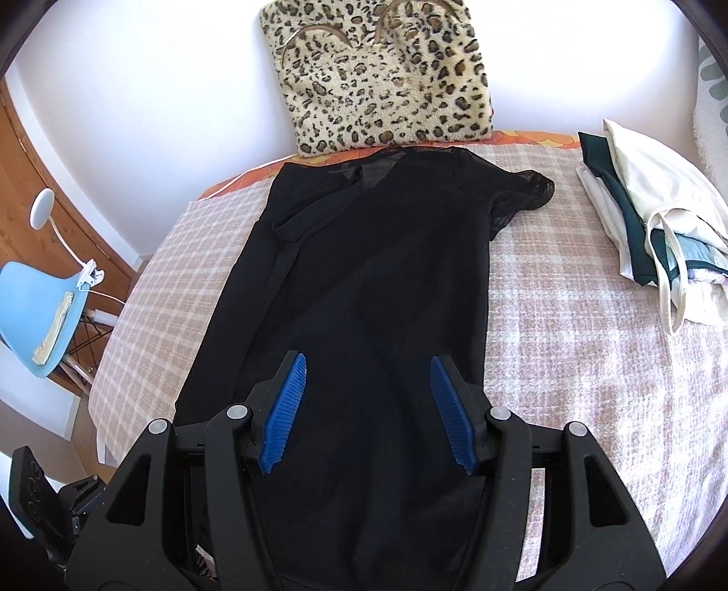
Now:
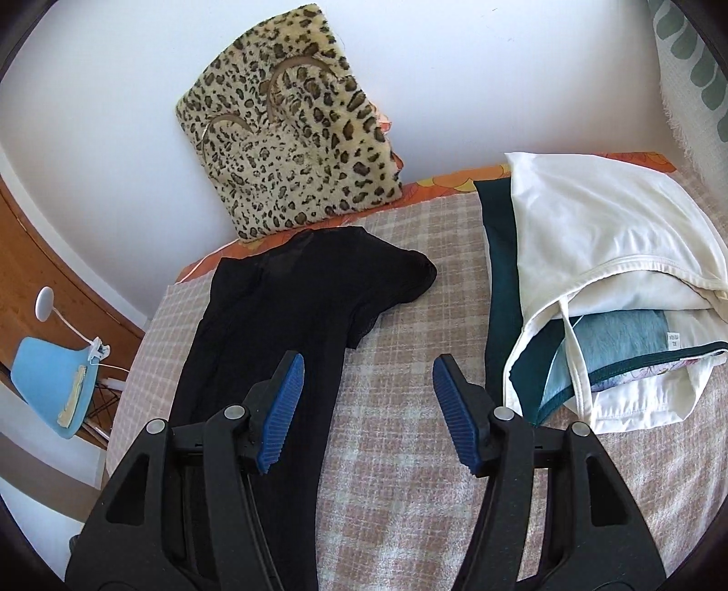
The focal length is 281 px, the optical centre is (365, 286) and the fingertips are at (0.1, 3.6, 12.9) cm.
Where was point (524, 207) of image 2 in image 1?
[626, 156]
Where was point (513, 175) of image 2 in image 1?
[611, 136]
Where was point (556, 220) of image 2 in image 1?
[647, 170]
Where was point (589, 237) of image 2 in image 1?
[667, 186]
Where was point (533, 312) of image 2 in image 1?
[649, 216]
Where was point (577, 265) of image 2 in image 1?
[664, 198]
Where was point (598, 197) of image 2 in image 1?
[668, 166]
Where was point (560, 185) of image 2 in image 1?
[643, 151]
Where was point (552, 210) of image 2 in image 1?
[643, 164]
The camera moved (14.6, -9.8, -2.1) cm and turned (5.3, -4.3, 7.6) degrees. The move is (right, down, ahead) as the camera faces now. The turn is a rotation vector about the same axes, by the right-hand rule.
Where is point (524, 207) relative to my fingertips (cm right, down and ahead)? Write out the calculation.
Match in image 1: (626, 156)
Lens distortion: too large to triangulate
Estimated depth ≈ 18.8 cm
Right of the camera ≈ 12.4 cm
Down from the camera ≈ -6.2 cm
From the fingertips = (right, down, depth) - fingertips = (12.4, -6.2, 18.8) - (0.1, 3.6, 12.9) = (12.3, -9.8, 5.9) cm
If I closed now, would that point be between the fingertips? no
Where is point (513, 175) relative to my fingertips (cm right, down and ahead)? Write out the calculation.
Match in image 1: (611, 136)
Lens distortion: too large to triangulate
Estimated depth ≈ 20.4 cm
Right of the camera ≈ 12.7 cm
Down from the camera ≈ -9.5 cm
From the fingertips = (right, down, depth) - fingertips = (12.7, -9.5, 20.4) - (0.1, 3.6, 12.9) = (12.6, -13.1, 7.5) cm
If I closed now, would that point be between the fingertips? no
